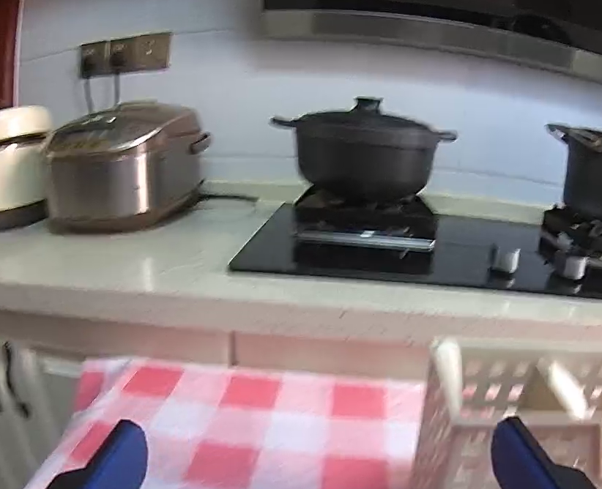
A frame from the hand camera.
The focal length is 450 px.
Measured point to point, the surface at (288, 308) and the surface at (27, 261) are 16.2 in apart.
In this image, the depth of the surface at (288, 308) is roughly 17.8 in.
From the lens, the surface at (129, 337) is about 19.8 in away.
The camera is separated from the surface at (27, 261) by 22.7 in.
